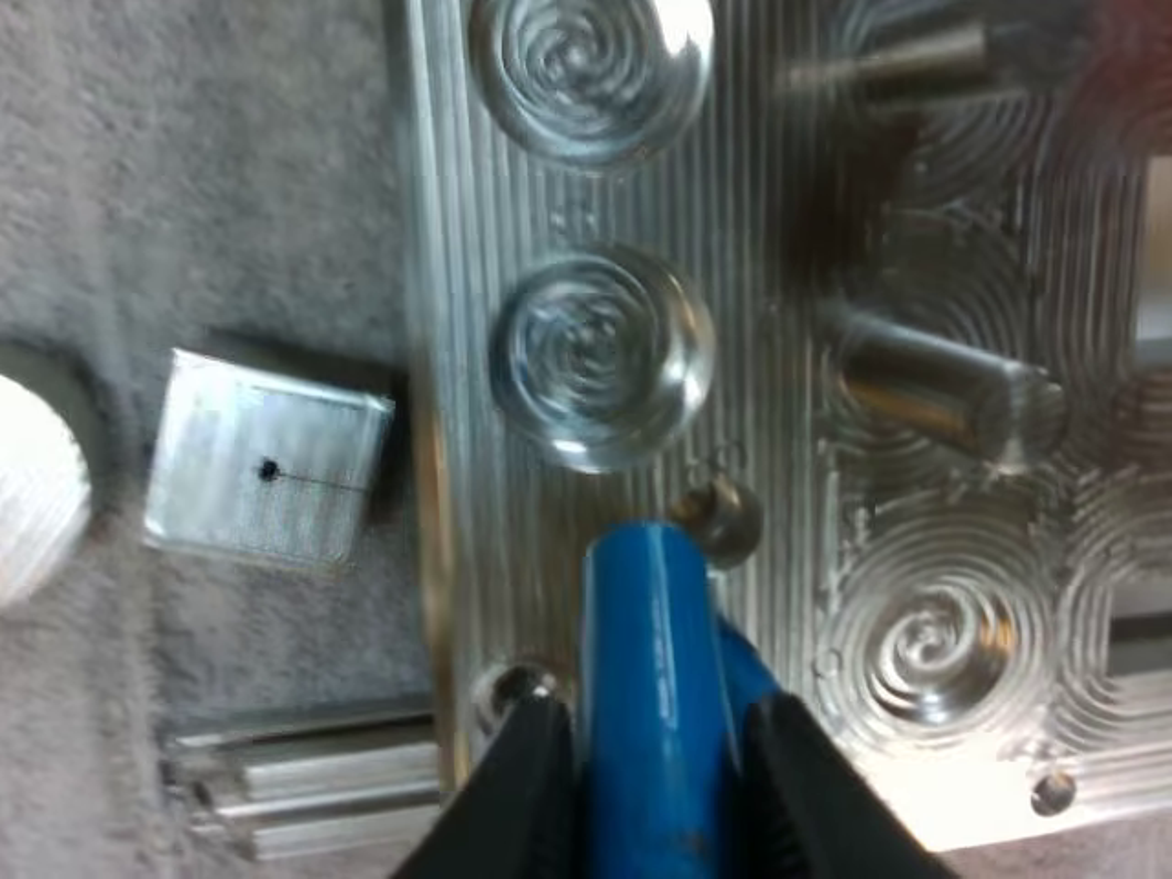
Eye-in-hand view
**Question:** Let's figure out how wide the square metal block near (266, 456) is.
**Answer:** About 1.6in.

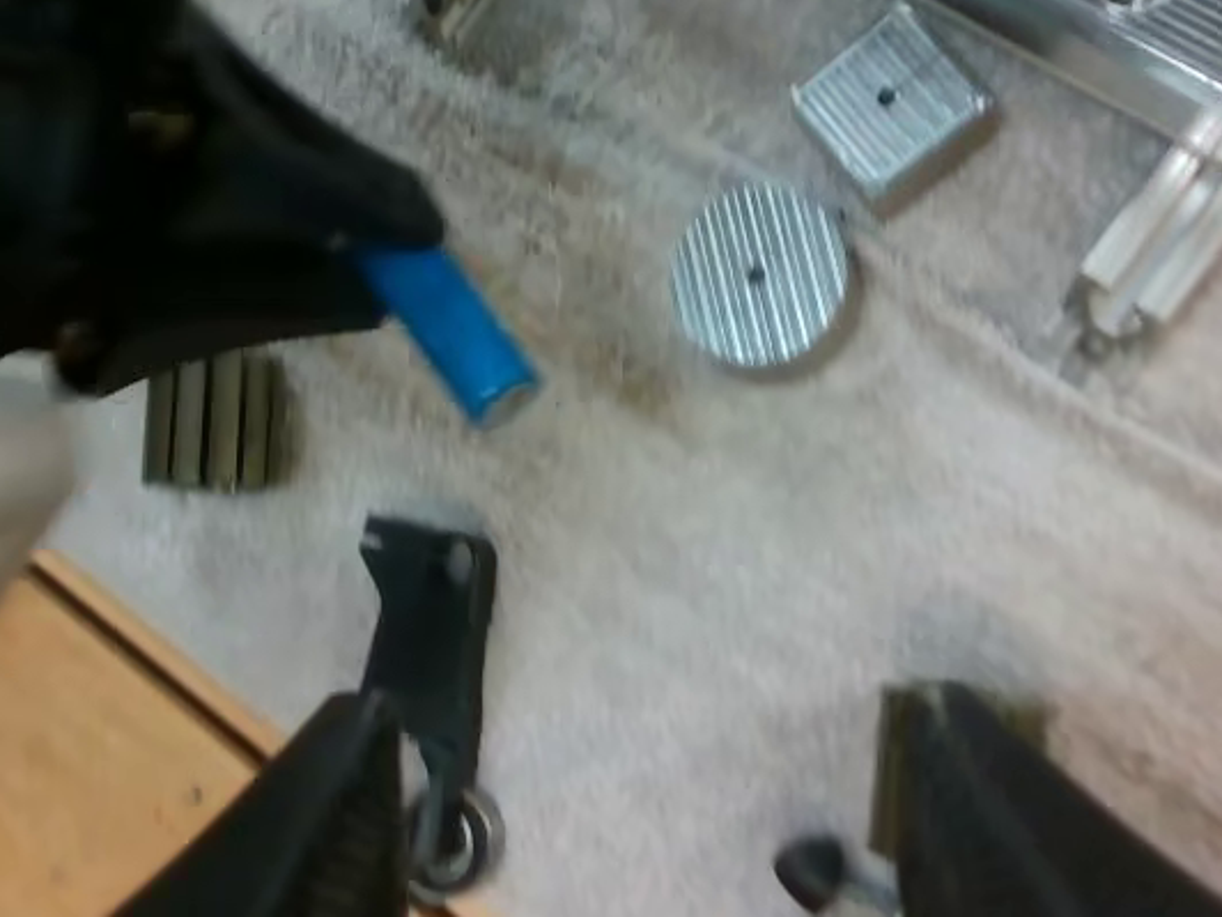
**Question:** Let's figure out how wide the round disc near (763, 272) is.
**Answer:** About 1.9in.

